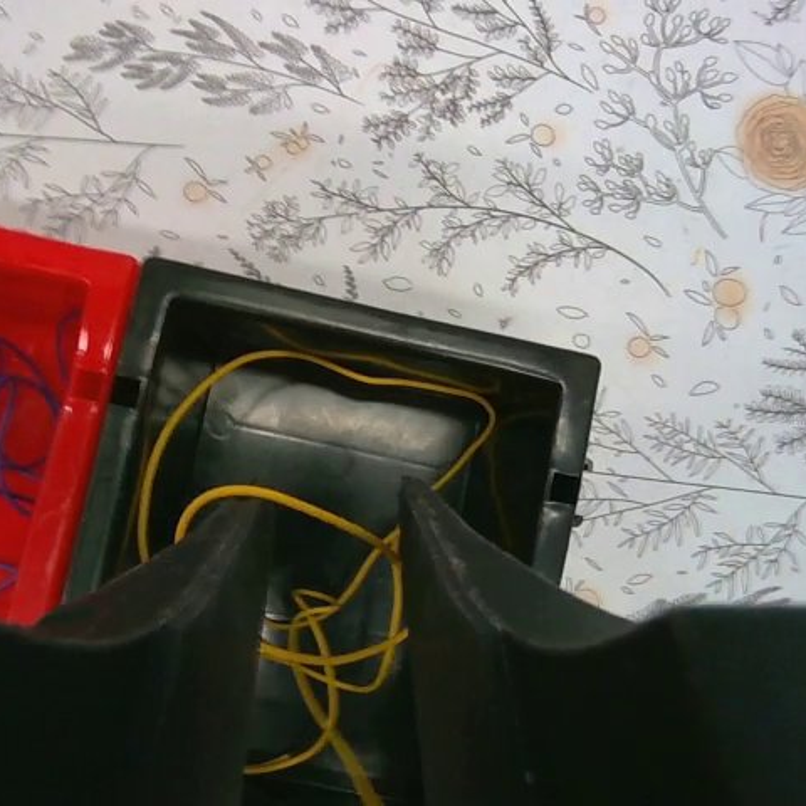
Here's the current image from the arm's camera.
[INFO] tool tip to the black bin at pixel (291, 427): 9.4 cm.
